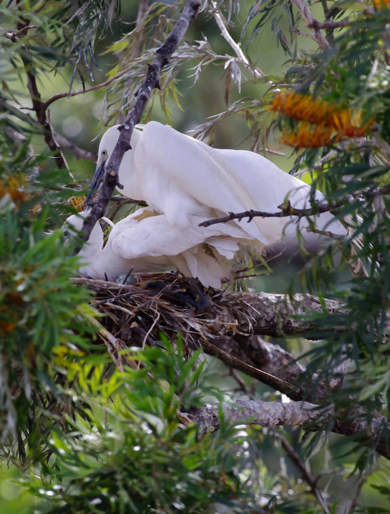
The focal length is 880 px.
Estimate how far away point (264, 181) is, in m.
1.759
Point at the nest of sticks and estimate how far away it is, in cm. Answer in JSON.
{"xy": [165, 313], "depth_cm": 172.2}
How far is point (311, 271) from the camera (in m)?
1.314
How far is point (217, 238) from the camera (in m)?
1.712
